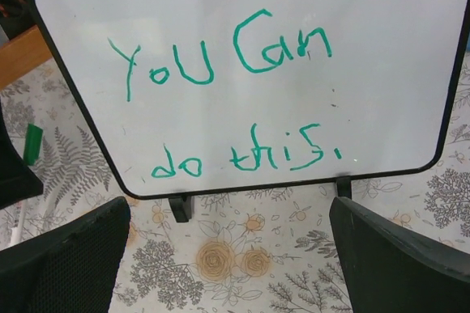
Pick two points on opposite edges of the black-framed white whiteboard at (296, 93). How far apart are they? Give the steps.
Physical size ≈ 30.1 cm
Opposite edges: (72, 93), (455, 93)
Size in pixels = 455 − 72 = 383 px
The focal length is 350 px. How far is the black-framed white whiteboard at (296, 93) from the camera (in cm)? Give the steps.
Depth = focal length × physical size / size in pixels = 350 × 30.1 / 383 = 27.5 cm
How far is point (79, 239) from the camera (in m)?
0.10
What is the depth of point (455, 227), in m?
0.32
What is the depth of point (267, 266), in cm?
34.4
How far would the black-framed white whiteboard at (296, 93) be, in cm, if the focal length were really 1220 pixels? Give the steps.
Depth = focal length × physical size / size in pixels = 1220 × 30.1 / 383 = 95.9 cm
